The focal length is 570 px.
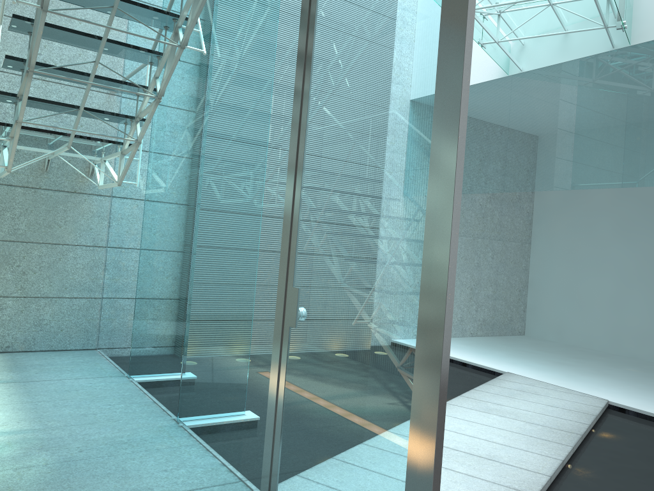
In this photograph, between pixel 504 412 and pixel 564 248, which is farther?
pixel 564 248

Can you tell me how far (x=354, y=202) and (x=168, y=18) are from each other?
5.87ft

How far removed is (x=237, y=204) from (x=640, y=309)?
548 centimetres

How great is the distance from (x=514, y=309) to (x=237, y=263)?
570cm

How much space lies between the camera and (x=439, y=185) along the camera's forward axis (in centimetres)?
148

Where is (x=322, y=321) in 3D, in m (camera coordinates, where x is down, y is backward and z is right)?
(0.32, -1.88, -0.01)

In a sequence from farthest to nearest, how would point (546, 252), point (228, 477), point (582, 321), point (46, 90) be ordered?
point (546, 252), point (582, 321), point (46, 90), point (228, 477)

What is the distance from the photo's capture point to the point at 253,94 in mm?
2488

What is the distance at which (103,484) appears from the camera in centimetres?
214

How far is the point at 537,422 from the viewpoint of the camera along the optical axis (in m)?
3.42

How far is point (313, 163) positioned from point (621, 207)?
5.69 metres

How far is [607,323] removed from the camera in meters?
6.56

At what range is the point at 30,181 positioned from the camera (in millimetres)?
4179

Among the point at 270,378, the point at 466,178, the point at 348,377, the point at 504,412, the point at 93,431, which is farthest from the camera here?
the point at 466,178

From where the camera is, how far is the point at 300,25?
7.11ft

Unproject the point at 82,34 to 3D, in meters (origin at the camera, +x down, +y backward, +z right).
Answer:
(-0.98, -2.90, -1.25)

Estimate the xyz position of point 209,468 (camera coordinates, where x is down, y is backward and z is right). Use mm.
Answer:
(1011, -2357, -488)

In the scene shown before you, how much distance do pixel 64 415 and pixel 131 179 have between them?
5.75ft

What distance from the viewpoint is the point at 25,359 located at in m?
3.96

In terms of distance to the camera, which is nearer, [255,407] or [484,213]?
[255,407]

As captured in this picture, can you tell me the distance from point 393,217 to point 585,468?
2.11m

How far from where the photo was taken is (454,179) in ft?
4.71
